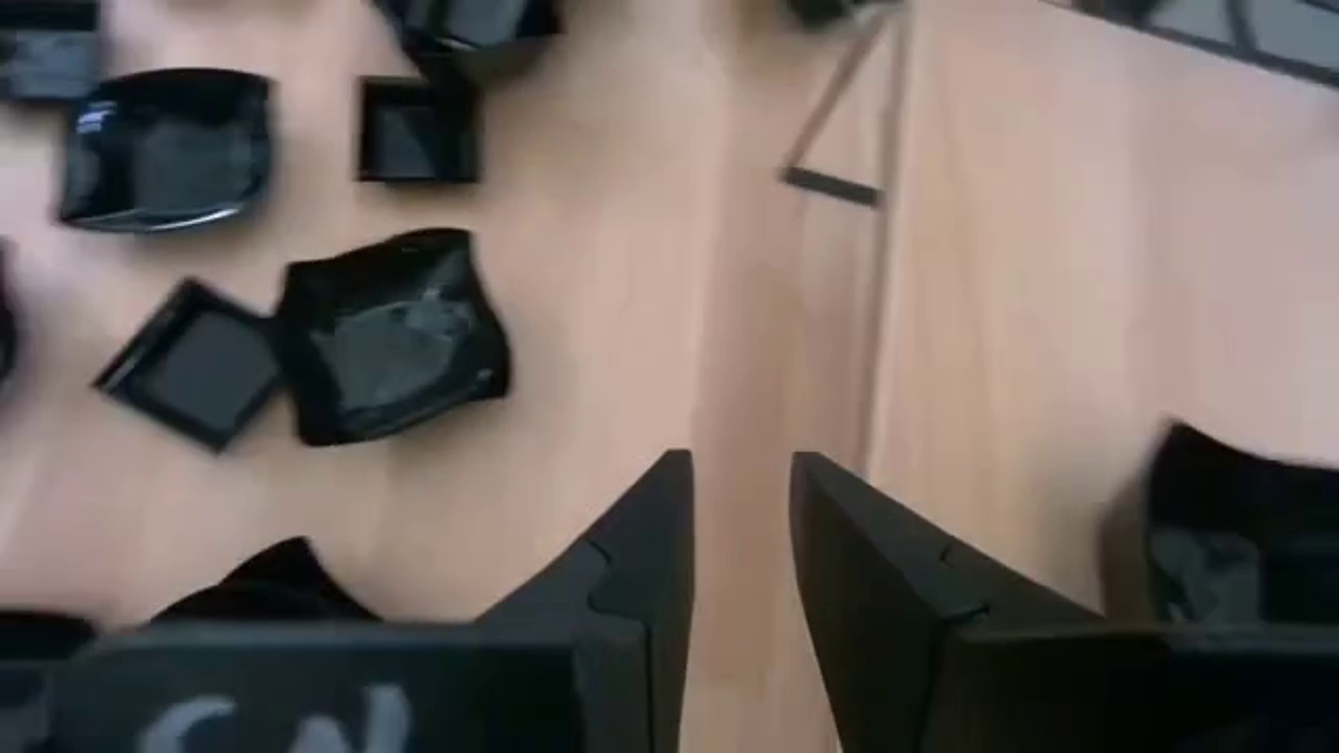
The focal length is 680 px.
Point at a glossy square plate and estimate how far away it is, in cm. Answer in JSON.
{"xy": [170, 126], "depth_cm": 33.0}
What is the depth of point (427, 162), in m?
0.348
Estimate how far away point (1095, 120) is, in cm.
26.0
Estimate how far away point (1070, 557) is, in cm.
21.0
